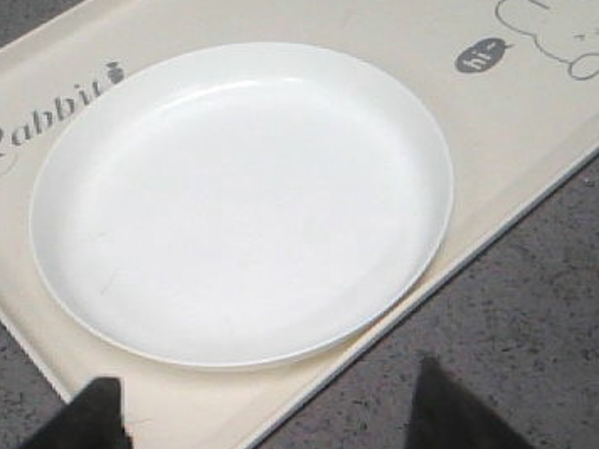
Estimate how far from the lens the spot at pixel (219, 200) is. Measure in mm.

Roughly 374 mm

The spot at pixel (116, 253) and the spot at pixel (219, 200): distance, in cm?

Roughly 5.2 cm

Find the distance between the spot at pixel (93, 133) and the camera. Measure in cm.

Roughly 39.1 cm

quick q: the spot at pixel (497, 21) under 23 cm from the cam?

No

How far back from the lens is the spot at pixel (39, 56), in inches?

Roughly 17.7 in

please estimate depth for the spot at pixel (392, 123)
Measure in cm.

Roughly 38.7 cm

